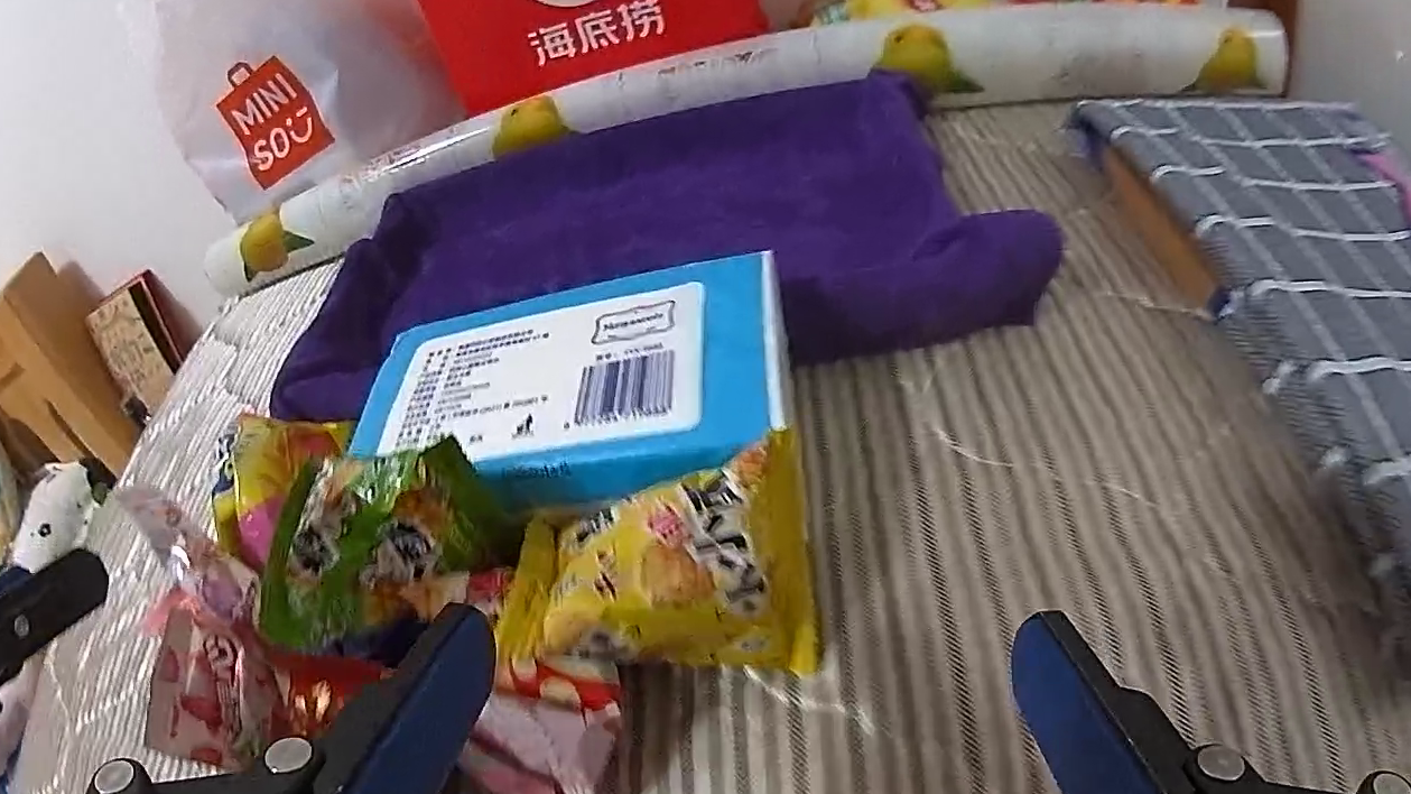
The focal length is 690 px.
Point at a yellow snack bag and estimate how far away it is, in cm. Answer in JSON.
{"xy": [692, 570], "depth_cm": 16.0}
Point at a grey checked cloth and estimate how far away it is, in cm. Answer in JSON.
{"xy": [1333, 266], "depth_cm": 21.5}
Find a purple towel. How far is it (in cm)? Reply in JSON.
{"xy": [816, 175], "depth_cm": 36.8}
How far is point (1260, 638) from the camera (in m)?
0.163
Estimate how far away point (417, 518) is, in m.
0.166
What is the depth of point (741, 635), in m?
0.175
